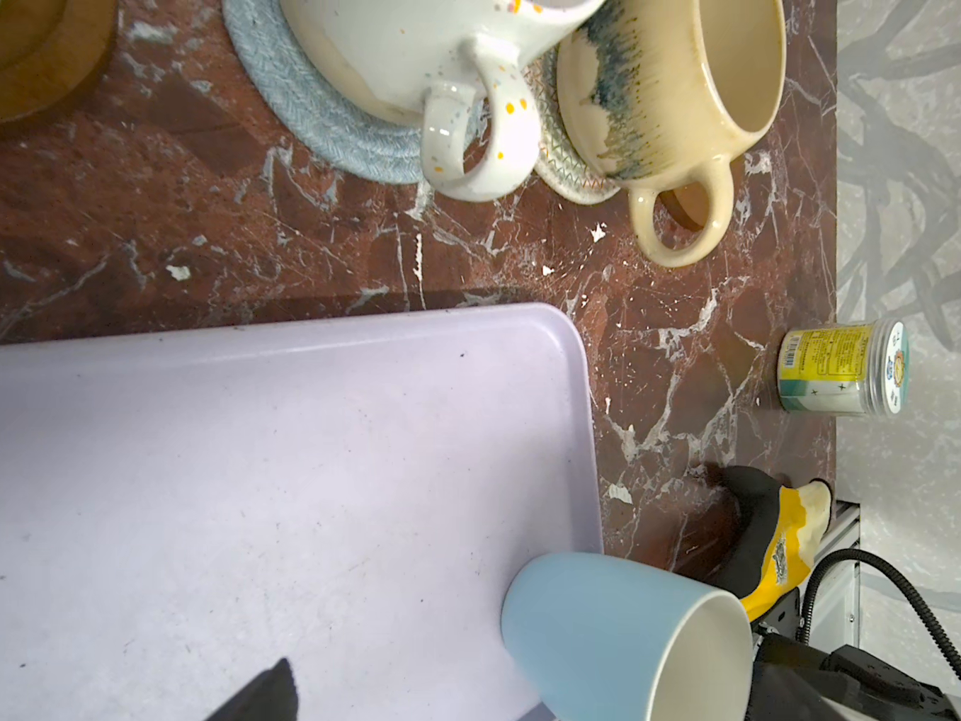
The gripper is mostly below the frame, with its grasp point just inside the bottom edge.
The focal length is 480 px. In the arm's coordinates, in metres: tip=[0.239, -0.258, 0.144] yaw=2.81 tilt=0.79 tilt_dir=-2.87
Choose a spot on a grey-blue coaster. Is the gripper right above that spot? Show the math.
Grey-blue coaster: pixel (302, 110)
Going straight down, the gripper lands at: (310, 543)
Gap right in the image: about -0.002 m
Gap up in the image: about 0.157 m
Image right, in the arm's axes = (cos(yaw), sin(yaw)) = (cos(2.81), sin(2.81)) = (-0.946, 0.326)
Image up, in the arm's axes = (-sin(yaw), cos(yaw)) = (-0.326, -0.946)
Move = gap right * image right + gap up * image up = -0.002 * (-0.946, 0.326) + 0.157 * (-0.326, -0.946) = (-0.049, -0.149) m
Target = tip + move = (0.239, -0.258) + (-0.049, -0.149) = (0.190, -0.407) m
Distance to move = sqrt((-0.049)^2 + (-0.149)^2) = 0.157 m
Lined up (within 0.02 m)? 0.157 >= 0.02, so no
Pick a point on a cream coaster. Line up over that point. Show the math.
Cream coaster: pixel (571, 185)
Going straight down, the gripper lands at: (310, 543)
Gap right in the image: about 0.140 m
Gap up in the image: about 0.168 m
Image right, in the arm's axes = (cos(yaw), sin(yaw)) = (cos(2.81), sin(2.81)) = (-0.946, 0.326)
Image up, in the arm's axes = (-sin(yaw), cos(yaw)) = (-0.326, -0.946)
Move = gap right * image right + gap up * image up = 0.140 * (-0.946, 0.326) + 0.168 * (-0.326, -0.946) = (-0.187, -0.113) m
Target = tip + move = (0.239, -0.258) + (-0.187, -0.113) = (0.052, -0.371) m
Distance to move = sqrt((-0.187)^2 + (-0.113)^2) = 0.218 m
Lined up to begin with (within 0.02 m)? 0.218 >= 0.02, so no
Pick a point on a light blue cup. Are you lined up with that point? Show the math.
Light blue cup: pixel (605, 656)
Going straight down, the gripper lands at: (310, 543)
Gap right in the image: about 0.088 m
Gap up in the image: about -0.042 m
Image right, in the arm's axes = (cos(yaw), sin(yaw)) = (cos(2.81), sin(2.81)) = (-0.946, 0.326)
Image up, in the arm's axes = (-sin(yaw), cos(yaw)) = (-0.326, -0.946)
Move = gap right * image right + gap up * image up = 0.088 * (-0.946, 0.326) + (-0.042) * (-0.326, -0.946) = (-0.070, 0.068) m
Target = tip + move = (0.239, -0.258) + (-0.070, 0.068) = (0.169, -0.190) m
Distance to move = sqrt((-0.070)^2 + 0.068^2) = 0.098 m
Lined up (within 0.02 m)? 0.098 >= 0.02, so no
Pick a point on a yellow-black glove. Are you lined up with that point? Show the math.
Yellow-black glove: pixel (773, 530)
Going straight down, the gripper lands at: (310, 543)
Gap right in the image: about 0.347 m
Gap up in the image: about -0.047 m, after correcting for the viewing angle (in raw pixels, the point is above the landing spot)
Image right, in the arm's axes = (cos(yaw), sin(yaw)) = (cos(2.81), sin(2.81)) = (-0.946, 0.326)
Image up, in the arm's axes = (-sin(yaw), cos(yaw)) = (-0.326, -0.946)
Move = gap right * image right + gap up * image up = 0.347 * (-0.946, 0.326) + (-0.047) * (-0.326, -0.946) = (-0.313, 0.158) m
Target = tip + move = (0.239, -0.258) + (-0.313, 0.158) = (-0.074, -0.100) m
Distance to move = sqrt((-0.313)^2 + 0.158^2) = 0.351 m
Lined up (within 0.02 m)? 0.351 >= 0.02, so no
